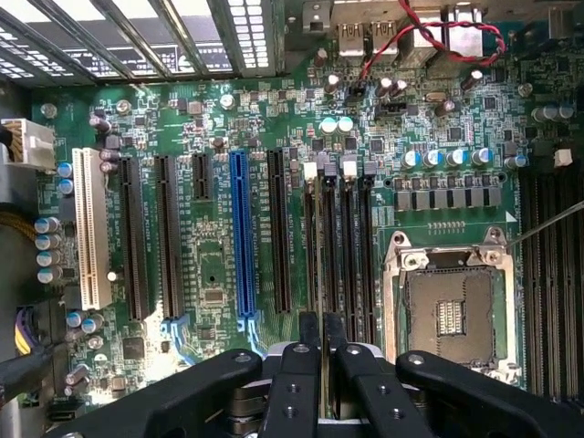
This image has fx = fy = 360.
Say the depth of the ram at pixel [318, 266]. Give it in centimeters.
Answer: Roughly 19.7 cm.
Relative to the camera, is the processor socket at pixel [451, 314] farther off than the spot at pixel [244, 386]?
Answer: yep
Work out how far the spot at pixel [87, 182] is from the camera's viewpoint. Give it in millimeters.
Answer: Maybe 190 mm.
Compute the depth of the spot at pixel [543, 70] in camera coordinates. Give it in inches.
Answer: 8.2 in or so.
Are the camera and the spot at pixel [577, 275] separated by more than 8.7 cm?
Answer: yep
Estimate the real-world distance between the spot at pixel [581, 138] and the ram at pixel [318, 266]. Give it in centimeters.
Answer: ~17.3 cm
